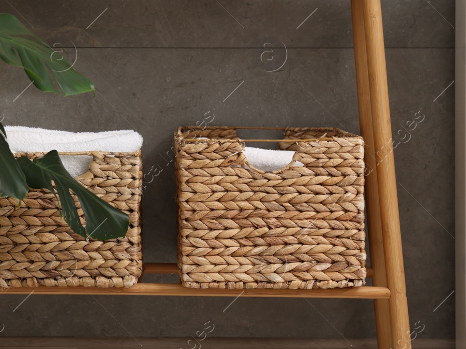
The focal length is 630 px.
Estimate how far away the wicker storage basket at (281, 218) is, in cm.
115.3
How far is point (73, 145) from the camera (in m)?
1.183
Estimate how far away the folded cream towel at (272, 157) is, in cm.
116.6
